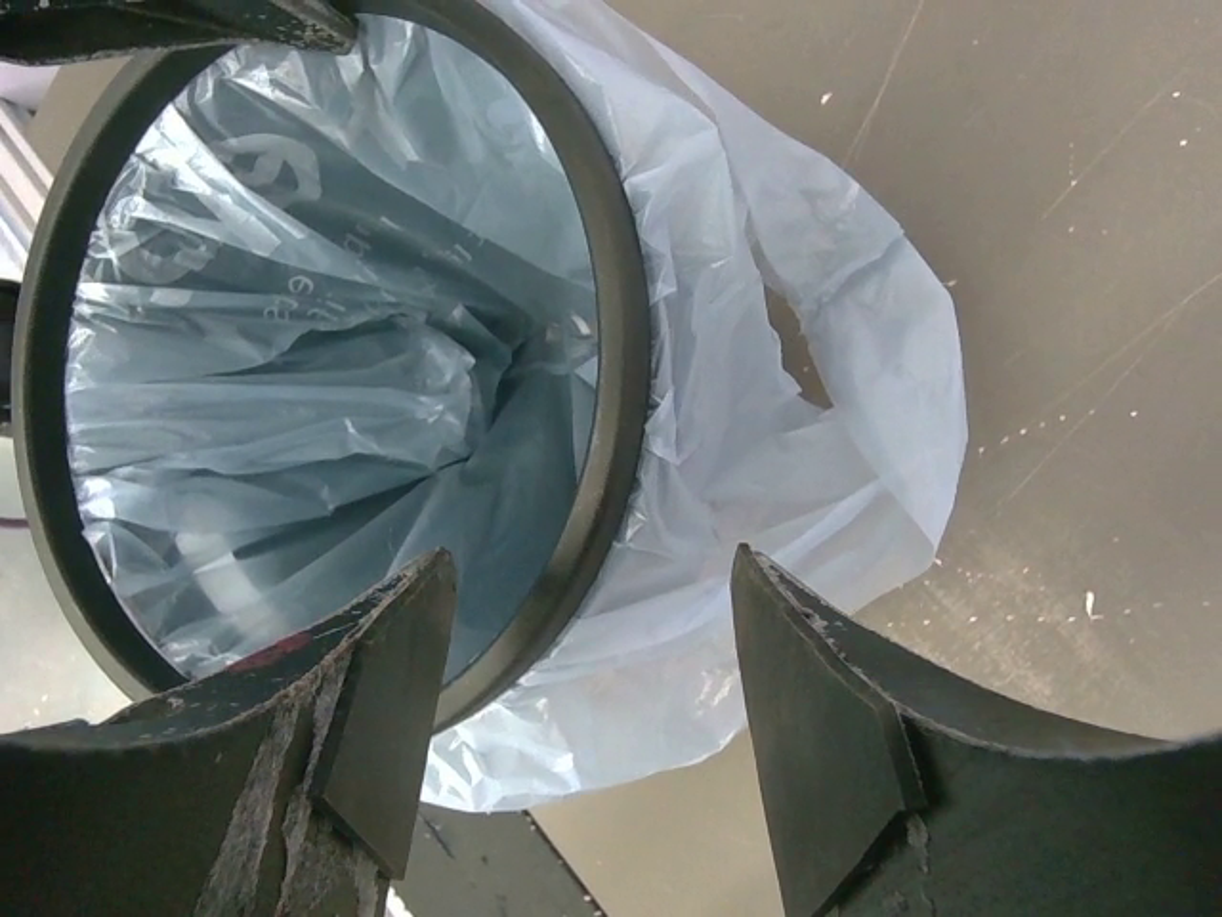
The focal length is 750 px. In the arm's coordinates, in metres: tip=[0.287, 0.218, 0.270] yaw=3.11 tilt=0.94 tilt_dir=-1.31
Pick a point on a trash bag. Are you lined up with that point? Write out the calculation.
Trash bag: pixel (333, 348)
Where the gripper would land if lowered vertically: (614, 559)
Offset right in the image ~ -0.149 m
Offset up in the image ~ 0.067 m
Image right, in the arm's axes = (cos(yaw), sin(yaw)) = (cos(3.11), sin(3.11)) = (-1.000, 0.032)
Image up, in the arm's axes = (-sin(yaw), cos(yaw)) = (-0.032, -1.000)
Move = offset right * image right + offset up * image up = -0.149 * (-1.000, 0.032) + 0.067 * (-0.032, -1.000) = (0.147, -0.072) m
New position = tip + move = (0.287, 0.218) + (0.147, -0.072) = (0.434, 0.146) m
Length of the move = sqrt(0.147**2 + (-0.072)**2) = 0.164 m
Lined up (within 0.02 m)? 0.164 >= 0.02, so no
